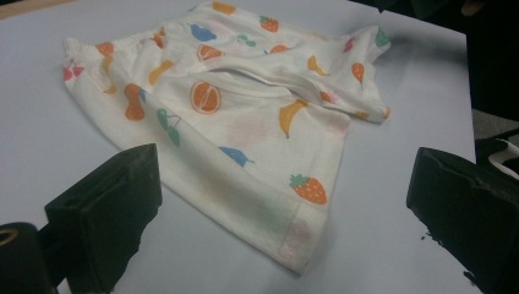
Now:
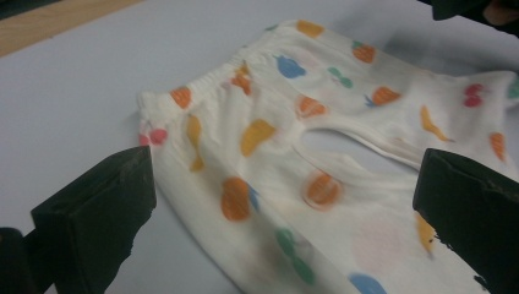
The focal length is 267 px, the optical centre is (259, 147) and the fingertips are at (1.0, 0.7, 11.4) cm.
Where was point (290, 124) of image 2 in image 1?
[191, 63]
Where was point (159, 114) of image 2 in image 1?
[82, 56]
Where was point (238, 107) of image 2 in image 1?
[150, 54]
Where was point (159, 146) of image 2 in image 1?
[80, 76]
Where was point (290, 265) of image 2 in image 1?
[167, 136]
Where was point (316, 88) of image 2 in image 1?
[223, 46]
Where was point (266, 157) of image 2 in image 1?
[163, 78]
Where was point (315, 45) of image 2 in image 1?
[227, 20]
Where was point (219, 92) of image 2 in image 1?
[138, 46]
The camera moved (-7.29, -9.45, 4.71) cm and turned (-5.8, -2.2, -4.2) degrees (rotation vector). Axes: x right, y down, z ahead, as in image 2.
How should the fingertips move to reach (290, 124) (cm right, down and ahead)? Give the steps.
Same point in image 1: (191, 63)
Lens distortion: small
Corrected for the turn = (191, 63) rotated by (5.8, 2.2, 4.2) degrees = (207, 29)
Disparity in y = 29 - 124 = -95 px
Pixels from centre = 29 - 147 = -118 px
Depth = (focal length * move down - pixels from centre * move ahead) / disparity = (267 * (-9.45) - (-118) * 4.71) / (-95) = (-2523.15 - (-555.78)) / (-95) = -1967.37 / (-95) = 20.7 cm
Right of the camera = (x - centre x) * depth / focal length = (290 - 259) * 20.7 / 267 = 2.4 cm
Down from the camera = (y - centre y) * depth / focal length = (124 - 147) * 20.7 / 267 = -1.8 cm
Offset = (right, down, depth) - fingertips = (2.4, -1.8, 20.7) - (1.0, 0.7, 11.4) = (1.4, -2.5, 9.3) cm
Between the fingers? no
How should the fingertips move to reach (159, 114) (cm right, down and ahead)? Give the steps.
Same point in image 1: (82, 56)
Lens distortion: small
Corrected for the turn = (82, 56) rotated by (5.8, 2.2, 4.2) degrees = (97, 14)
Disparity in y = 14 - 114 = -100 px
Pixels from centre = 14 - 147 = -133 px
Depth = (focal length * move down - pixels from centre * move ahead) / disparity = (267 * (-9.45) - (-133) * 4.71) / (-100) = (-2523.15 - (-626.43)) / (-100) = -1896.72 / (-100) = 19.0 cm
Right of the camera = (x - centre x) * depth / focal length = (159 - 259) * 19.0 / 267 = -7.1 cm
Down from the camera = (y - centre y) * depth / focal length = (114 - 147) * 19.0 / 267 = -2.3 cm
Offset = (right, down, depth) - fingertips = (-7.1, -2.3, 19.0) - (1.0, 0.7, 11.4) = (-8.1, -3.0, 7.6) cm
Between the fingers? no
